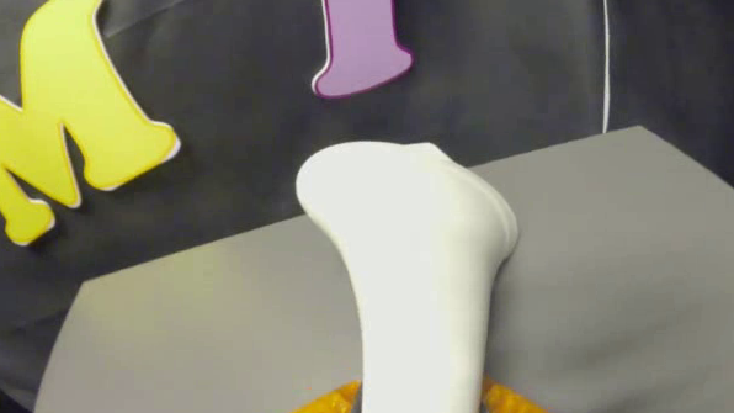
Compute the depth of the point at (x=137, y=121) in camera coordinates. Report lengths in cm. 45.3 centimeters.
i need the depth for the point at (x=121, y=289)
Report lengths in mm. 285 millimeters.
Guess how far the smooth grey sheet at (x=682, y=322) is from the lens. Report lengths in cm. 12.8 centimeters.
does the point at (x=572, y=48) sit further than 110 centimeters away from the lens No.
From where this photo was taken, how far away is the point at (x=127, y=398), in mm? 180 millimeters.
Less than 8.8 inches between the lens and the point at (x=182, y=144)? No.
